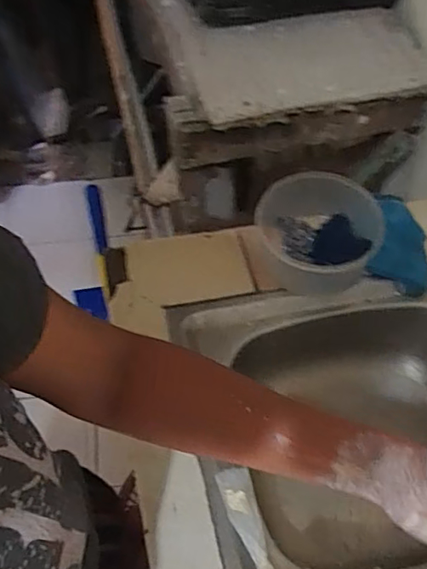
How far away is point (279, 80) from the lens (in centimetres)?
84.1

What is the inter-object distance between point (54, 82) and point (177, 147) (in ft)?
5.964

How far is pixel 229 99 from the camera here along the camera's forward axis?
0.808m

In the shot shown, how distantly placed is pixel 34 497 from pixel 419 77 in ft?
2.662

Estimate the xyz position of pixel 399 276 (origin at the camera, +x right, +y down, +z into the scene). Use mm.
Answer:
(274, -8, 776)

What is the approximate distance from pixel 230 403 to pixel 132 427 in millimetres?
80

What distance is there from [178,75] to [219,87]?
7.4cm

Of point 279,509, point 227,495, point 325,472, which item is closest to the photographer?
point 325,472

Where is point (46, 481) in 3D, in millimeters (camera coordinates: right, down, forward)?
(-91, 109, 289)

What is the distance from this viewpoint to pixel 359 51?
2.996 feet

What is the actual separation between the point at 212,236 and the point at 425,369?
0.397 m

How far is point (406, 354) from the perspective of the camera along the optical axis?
83.5cm

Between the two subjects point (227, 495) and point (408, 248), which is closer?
point (227, 495)

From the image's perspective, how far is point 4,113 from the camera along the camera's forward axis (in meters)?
2.172

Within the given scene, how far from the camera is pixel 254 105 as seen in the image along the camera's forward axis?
791mm

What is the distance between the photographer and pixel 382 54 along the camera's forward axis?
887 mm

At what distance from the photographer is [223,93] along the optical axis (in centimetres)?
81.9

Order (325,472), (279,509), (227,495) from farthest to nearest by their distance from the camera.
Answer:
(279,509) > (227,495) > (325,472)

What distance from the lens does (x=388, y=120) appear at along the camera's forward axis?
0.861 m

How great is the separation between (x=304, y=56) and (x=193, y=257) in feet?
1.265

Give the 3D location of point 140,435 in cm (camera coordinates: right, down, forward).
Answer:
(-5.4, 11.5, 39.6)

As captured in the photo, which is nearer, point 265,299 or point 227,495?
point 227,495

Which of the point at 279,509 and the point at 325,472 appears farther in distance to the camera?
the point at 279,509
